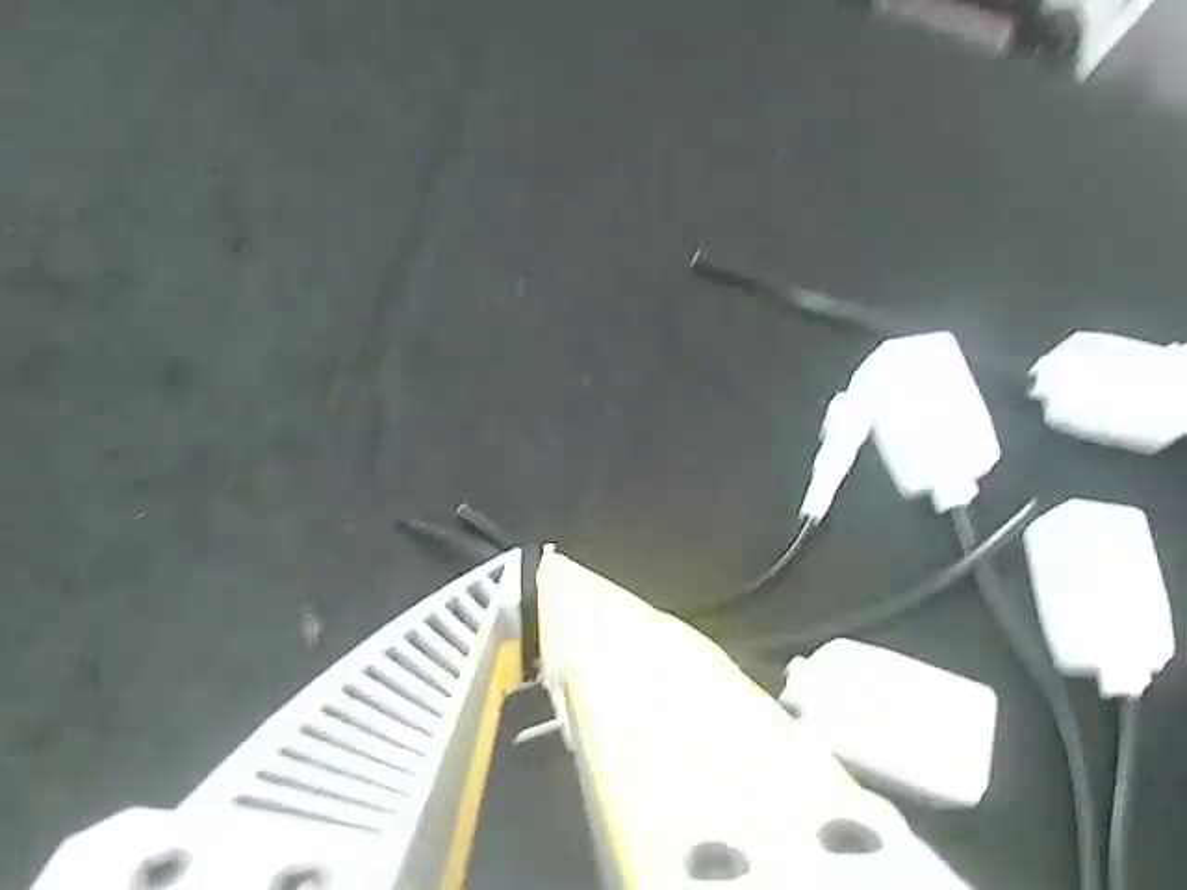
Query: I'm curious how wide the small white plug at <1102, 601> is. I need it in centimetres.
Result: 4
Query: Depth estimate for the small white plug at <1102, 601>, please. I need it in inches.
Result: 10
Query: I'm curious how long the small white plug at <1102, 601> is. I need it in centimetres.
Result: 6
